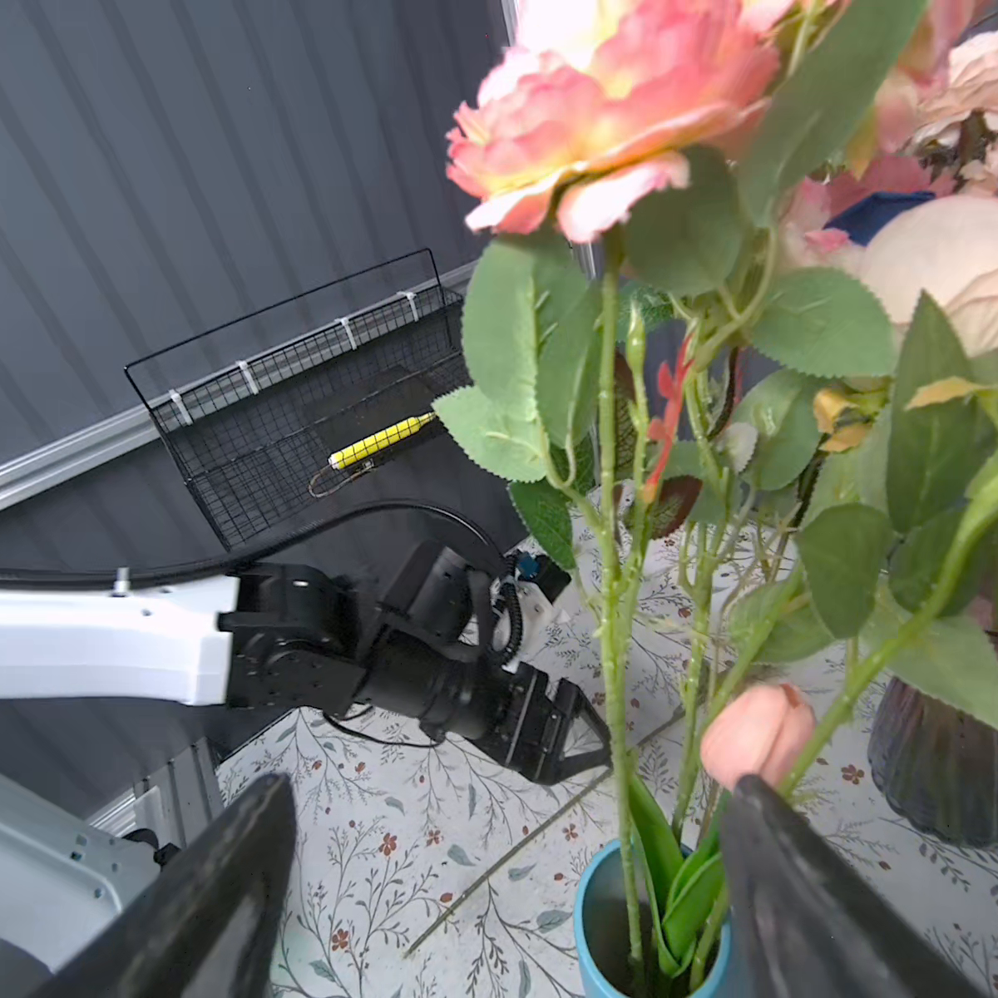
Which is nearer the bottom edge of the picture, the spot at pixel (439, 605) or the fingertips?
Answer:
the fingertips
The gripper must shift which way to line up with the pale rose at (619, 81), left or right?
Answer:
right
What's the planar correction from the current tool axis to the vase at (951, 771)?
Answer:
29.9 cm to the right, then 24.5 cm down
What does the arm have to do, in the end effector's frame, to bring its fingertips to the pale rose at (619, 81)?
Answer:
2.1 cm to the right, then 10.7 cm up, then 7.6 cm forward
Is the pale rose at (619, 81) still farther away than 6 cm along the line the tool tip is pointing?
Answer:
yes
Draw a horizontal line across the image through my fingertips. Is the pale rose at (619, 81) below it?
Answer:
no
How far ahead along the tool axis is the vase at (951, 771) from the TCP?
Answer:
roughly 20.3 cm
